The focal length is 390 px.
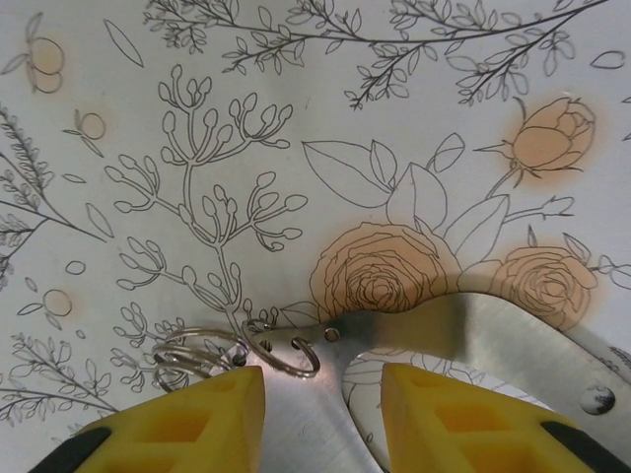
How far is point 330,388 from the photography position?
0.373 ft

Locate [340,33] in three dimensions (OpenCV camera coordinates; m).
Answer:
(0.005, -0.048, 0.091)

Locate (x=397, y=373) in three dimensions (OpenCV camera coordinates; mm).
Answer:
(17, 29, 81)

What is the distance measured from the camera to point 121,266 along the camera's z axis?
4.37 inches

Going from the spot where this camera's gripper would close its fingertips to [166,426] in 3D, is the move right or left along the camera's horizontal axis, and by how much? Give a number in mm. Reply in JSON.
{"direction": "left", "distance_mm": 29}

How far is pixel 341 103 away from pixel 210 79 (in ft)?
0.110

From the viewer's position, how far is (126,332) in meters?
0.116

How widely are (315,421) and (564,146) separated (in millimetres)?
102

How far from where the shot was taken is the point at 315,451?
119mm

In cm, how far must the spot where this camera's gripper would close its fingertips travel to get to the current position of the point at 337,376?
2.1

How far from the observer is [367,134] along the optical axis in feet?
0.315

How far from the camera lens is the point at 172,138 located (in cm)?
10.1

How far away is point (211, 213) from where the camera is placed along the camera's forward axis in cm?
10.5

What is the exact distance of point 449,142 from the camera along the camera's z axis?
9.5 cm

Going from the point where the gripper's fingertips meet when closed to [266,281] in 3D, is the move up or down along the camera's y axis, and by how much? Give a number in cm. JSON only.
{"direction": "up", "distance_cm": 2.3}

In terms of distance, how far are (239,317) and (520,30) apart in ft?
0.334

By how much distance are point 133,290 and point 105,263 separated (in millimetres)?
11

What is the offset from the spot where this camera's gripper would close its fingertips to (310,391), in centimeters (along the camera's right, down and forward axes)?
(-0.4, 1.1, 2.1)

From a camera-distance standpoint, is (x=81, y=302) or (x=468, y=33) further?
(x=81, y=302)

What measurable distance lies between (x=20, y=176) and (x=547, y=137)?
141mm

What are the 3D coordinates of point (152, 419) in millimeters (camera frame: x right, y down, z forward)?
(-29, 32, 67)

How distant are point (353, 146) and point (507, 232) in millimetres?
45

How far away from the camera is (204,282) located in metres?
0.110

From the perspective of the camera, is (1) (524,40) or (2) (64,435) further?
(2) (64,435)
